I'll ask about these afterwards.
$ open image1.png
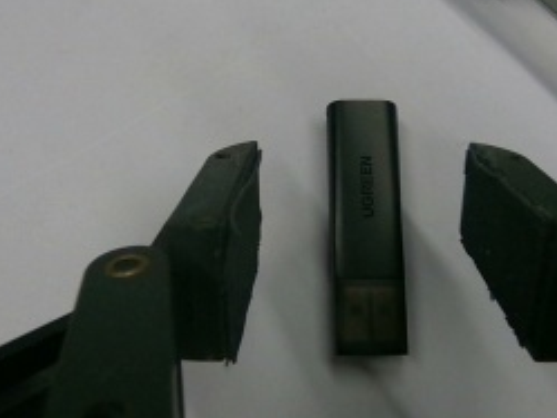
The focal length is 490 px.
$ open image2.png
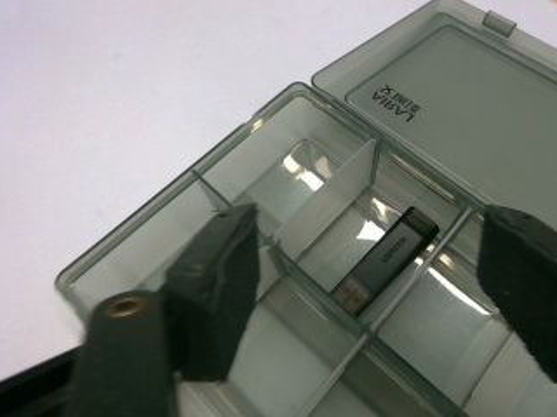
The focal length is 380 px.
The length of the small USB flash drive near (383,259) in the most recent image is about 5.8 cm.
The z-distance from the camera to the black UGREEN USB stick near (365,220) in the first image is 11.3 cm.
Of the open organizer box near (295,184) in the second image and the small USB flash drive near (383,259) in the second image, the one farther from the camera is the open organizer box.
